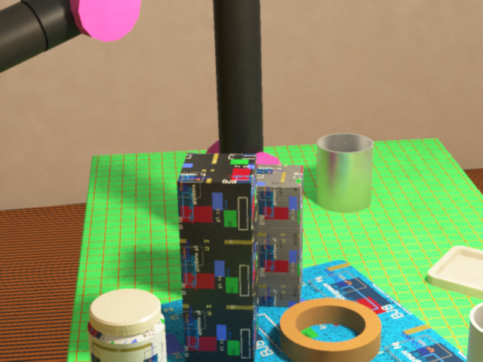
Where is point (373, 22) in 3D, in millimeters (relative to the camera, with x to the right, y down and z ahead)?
(455, -545, 3384)

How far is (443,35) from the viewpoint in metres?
3.45

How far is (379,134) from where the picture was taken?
3.55m

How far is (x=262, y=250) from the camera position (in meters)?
1.12

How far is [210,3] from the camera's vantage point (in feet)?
10.69

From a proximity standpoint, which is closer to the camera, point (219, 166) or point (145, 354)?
point (145, 354)

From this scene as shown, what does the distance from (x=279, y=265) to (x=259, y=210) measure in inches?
2.83

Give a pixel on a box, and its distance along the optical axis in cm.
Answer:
[219, 256], 98.9 cm

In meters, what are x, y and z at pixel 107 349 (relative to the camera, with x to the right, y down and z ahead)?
(-0.126, 0.158, 0.926)

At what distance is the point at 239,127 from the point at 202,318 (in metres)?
0.30

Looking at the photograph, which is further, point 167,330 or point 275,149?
point 275,149

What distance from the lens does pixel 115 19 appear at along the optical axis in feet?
3.37

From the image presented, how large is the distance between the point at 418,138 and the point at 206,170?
269.1 centimetres

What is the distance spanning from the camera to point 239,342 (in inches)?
40.41

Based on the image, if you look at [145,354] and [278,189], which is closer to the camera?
[145,354]

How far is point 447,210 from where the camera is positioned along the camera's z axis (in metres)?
1.39

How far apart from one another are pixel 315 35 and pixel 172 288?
7.494 feet

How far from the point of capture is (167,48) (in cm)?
329.2
